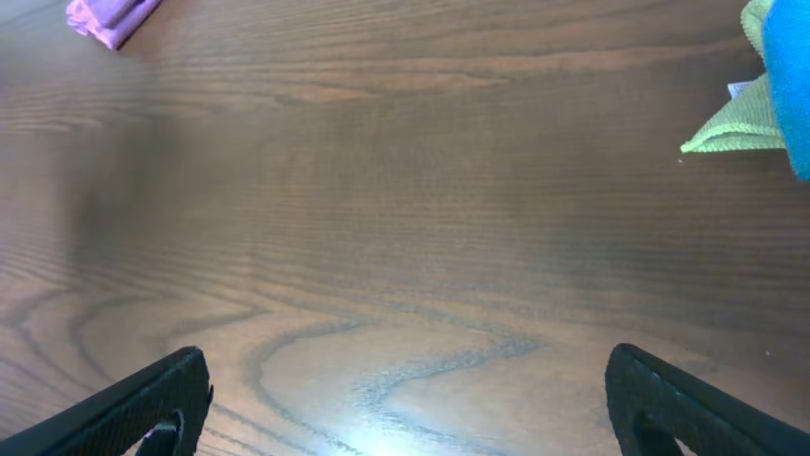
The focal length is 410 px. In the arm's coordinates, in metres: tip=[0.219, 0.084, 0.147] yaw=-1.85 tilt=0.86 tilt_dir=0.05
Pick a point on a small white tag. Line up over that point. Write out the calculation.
Small white tag: pixel (738, 88)
Where the gripper would land: (500, 381)
Gap right in the image ~ 0.150 m
Gap up in the image ~ 0.159 m
Image right, in the arm's axes = (cos(yaw), sin(yaw)) = (cos(-1.85), sin(-1.85)) = (-0.276, -0.961)
Image up, in the arm's axes = (-sin(yaw), cos(yaw)) = (0.961, -0.276)
Move = gap right * image right + gap up * image up = 0.150 * (-0.276, -0.961) + 0.159 * (0.961, -0.276) = (0.111, -0.188) m
New position = tip + move = (0.219, 0.084) + (0.111, -0.188) = (0.330, -0.104) m
Length of the move = sqrt(0.111**2 + (-0.188)**2) = 0.218 m
Lined up to begin with (within 0.02 m)? 0.218 >= 0.02, so no
